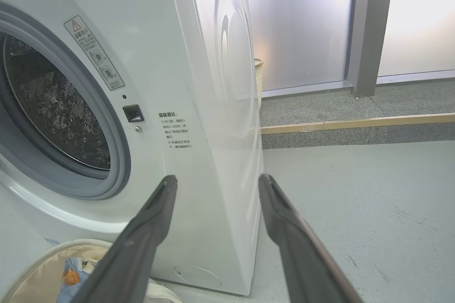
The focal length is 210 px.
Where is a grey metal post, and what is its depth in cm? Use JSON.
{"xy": [358, 70], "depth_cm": 90.6}
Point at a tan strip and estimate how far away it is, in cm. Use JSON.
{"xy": [410, 119], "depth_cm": 75.7}
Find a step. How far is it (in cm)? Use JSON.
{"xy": [392, 102], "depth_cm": 86.1}
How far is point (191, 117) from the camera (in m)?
0.222
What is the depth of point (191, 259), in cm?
40.3
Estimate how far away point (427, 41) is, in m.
0.853
